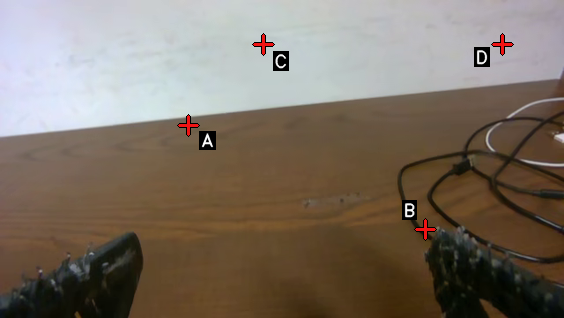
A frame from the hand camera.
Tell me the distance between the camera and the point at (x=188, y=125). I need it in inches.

roughly 23.0 in

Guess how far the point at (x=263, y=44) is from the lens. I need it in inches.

roughly 21.3 in

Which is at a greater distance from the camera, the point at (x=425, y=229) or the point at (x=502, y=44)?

the point at (x=502, y=44)

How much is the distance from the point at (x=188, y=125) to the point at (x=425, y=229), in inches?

roughly 18.3 in

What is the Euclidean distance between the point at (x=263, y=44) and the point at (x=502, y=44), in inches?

roughly 17.8 in

